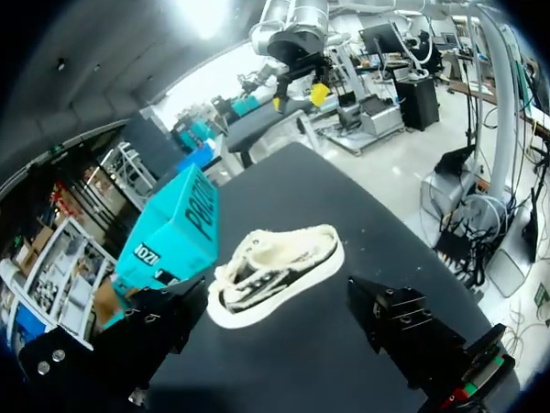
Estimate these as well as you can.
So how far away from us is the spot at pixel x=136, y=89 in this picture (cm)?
357.6cm
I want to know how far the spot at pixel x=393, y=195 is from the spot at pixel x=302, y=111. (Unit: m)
0.887m
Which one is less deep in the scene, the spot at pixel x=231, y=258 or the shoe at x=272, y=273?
the shoe at x=272, y=273
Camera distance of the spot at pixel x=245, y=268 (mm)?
288mm
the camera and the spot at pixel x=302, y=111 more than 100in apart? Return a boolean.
false
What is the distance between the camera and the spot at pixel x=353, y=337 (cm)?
20.0cm
